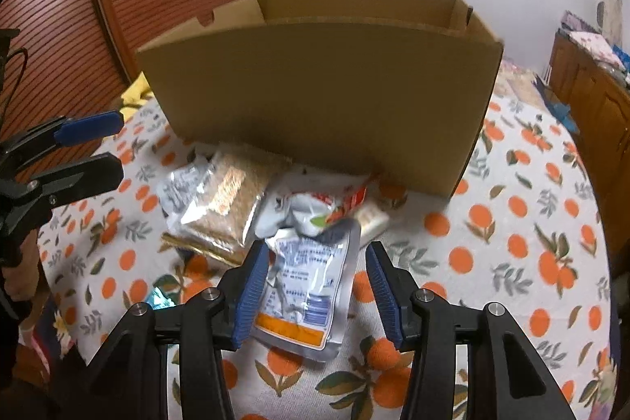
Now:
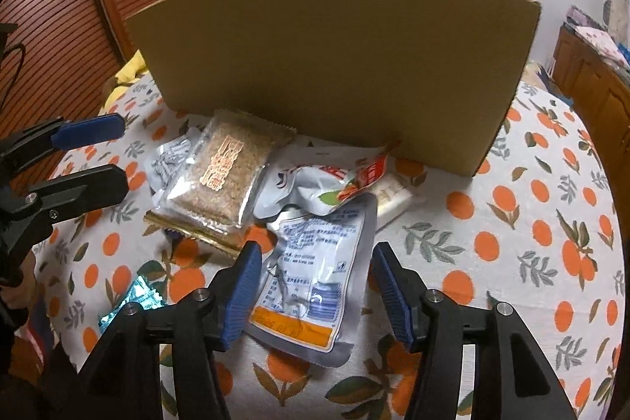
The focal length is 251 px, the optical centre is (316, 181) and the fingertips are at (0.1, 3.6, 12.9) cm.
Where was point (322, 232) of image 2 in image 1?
[314, 253]
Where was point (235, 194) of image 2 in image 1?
[239, 218]
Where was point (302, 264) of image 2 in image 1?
[298, 279]
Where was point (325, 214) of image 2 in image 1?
[316, 235]
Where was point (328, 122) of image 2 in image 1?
[319, 153]
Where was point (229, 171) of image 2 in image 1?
[234, 198]
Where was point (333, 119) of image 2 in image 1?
[324, 150]
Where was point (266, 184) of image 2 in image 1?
[266, 208]
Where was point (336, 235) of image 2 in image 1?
[325, 255]
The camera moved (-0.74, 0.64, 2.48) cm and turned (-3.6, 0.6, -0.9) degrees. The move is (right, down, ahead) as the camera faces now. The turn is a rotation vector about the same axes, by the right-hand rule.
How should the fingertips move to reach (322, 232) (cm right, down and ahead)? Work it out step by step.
Same point in image 1: (314, 253)
Lens distortion: too large to triangulate
Estimated depth ≈ 11.8 cm
Right of the camera = (x - centre x) * depth / focal length = (322 - 316) * 11.8 / 251 = 0.3 cm
Down from the camera = (y - centre y) * depth / focal length = (232 - 181) * 11.8 / 251 = 2.4 cm
From the fingertips = (right, down, depth) - fingertips = (0.3, 2.4, 11.8) - (0.1, 3.6, 12.9) = (0.2, -1.2, -1.1) cm
Would closing now pinch that exact spot? maybe
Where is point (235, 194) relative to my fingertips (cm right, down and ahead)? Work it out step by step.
Same point in image 1: (239, 218)
Lens distortion: small
With the camera's turn undone = (239, 218) rotated by (3.6, -0.6, 0.9) degrees = (236, 201)
Parallax in y = 201 - 194 = 7 px, too small to triangulate
Estimated depth ≈ 13.9 cm
Right of the camera = (x - centre x) * depth / focal length = (235 - 316) * 13.9 / 251 = -4.5 cm
Down from the camera = (y - centre y) * depth / focal length = (194 - 181) * 13.9 / 251 = 0.7 cm
From the fingertips = (right, down, depth) - fingertips = (-4.5, 0.7, 13.9) - (0.1, 3.6, 12.9) = (-4.6, -2.9, 1.0) cm
Would closing now pinch that exact spot? no
